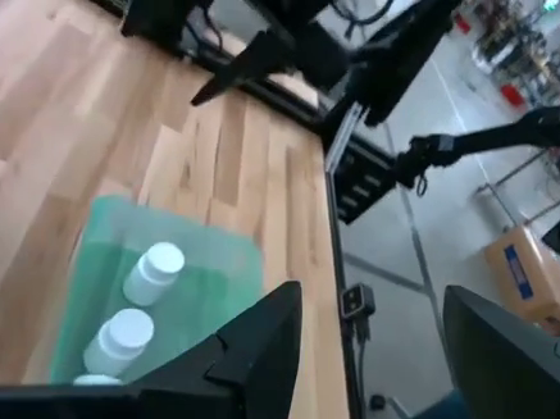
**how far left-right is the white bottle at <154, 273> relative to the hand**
left: 19.3 cm

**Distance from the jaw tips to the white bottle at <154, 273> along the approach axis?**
26.8 cm

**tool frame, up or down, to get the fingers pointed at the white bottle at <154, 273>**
down

